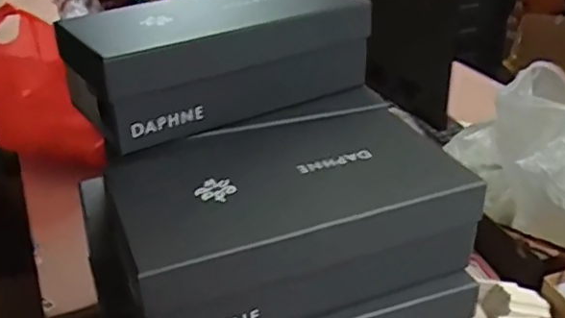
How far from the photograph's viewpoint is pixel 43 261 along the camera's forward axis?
2.960ft

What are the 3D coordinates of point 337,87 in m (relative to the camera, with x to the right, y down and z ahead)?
(0.061, -0.079, 0.692)

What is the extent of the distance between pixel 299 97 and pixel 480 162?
0.345 metres

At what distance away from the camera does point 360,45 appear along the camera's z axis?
69.4 centimetres

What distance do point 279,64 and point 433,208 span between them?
0.221 metres

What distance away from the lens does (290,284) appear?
1.641 feet

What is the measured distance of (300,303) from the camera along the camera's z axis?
516 millimetres

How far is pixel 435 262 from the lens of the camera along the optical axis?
558 mm

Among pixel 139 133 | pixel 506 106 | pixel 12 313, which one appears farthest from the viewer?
pixel 12 313

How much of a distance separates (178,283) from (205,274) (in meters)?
0.021

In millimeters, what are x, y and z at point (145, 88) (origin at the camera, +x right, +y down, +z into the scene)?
(-122, -63, 546)

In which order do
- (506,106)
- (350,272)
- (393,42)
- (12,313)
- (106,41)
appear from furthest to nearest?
(12,313) → (393,42) → (506,106) → (106,41) → (350,272)

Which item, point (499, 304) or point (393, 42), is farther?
point (393, 42)

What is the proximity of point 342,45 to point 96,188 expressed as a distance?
31.9 cm

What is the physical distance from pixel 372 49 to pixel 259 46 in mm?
498

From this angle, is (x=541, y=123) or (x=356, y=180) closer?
(x=356, y=180)

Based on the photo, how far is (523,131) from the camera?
70.8 centimetres

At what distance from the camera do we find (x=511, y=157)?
0.732m

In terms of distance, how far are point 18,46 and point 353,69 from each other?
67.8 centimetres

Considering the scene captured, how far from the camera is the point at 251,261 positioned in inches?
18.46

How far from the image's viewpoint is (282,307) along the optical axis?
510 mm

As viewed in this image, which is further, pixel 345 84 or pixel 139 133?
pixel 345 84

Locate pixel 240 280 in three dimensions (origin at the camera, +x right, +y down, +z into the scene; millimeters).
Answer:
(-32, 92, 473)
